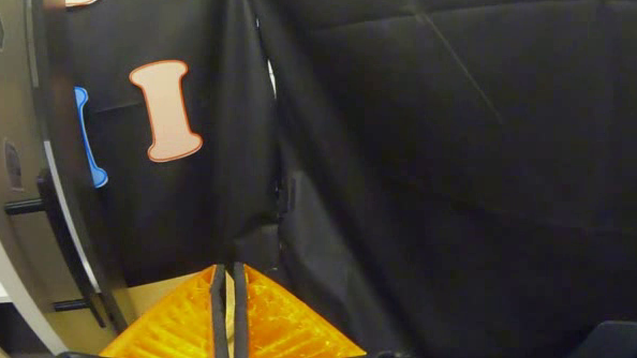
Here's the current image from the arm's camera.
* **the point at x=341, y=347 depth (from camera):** 9.7 centimeters
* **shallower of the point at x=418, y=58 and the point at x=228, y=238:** The point at x=418, y=58
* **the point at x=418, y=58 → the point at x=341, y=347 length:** 58.9 centimeters
